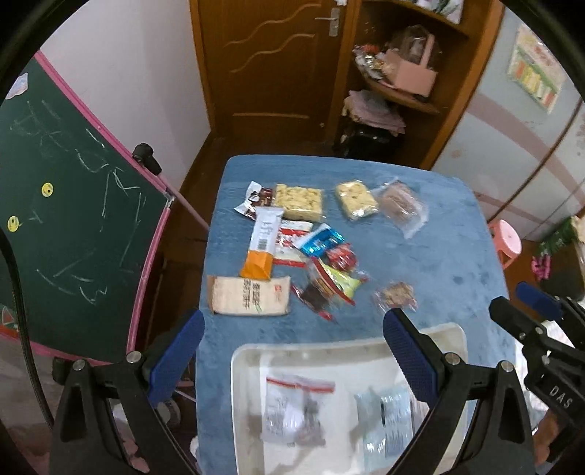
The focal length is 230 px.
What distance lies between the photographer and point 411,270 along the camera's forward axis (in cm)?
36.8

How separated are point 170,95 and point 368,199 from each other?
1.115m

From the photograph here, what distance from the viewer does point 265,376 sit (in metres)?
0.282

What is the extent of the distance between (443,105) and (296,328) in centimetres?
95.2

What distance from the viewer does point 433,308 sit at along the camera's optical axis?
0.336 metres

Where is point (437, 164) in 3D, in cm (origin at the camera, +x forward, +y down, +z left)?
(83.2, -39.1, -68.6)

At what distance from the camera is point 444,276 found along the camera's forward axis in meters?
0.364

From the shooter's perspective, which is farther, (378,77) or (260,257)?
(378,77)

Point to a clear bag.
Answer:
(400, 206)

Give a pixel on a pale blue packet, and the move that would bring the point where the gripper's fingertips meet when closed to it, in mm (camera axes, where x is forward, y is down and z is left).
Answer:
(388, 420), offset (102, 217, -142)

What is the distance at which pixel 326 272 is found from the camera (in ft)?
1.028

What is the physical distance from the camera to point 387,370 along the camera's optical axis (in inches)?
11.37

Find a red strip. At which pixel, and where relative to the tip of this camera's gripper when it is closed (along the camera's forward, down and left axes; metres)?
(299, 386), offset (0.115, 0.139, -0.012)

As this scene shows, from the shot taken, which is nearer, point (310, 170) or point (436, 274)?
point (436, 274)

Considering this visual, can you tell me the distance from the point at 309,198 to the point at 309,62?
3.837 ft

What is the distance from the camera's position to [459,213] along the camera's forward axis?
439 mm

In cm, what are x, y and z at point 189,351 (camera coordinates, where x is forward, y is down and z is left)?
(8.9, 4.8, 4.7)

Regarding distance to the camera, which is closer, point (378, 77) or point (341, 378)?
point (341, 378)

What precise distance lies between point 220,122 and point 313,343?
162.4cm

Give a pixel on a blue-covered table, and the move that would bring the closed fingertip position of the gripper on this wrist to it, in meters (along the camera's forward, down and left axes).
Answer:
(431,256), offset (0.252, -0.018, -0.280)

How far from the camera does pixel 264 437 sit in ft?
0.730
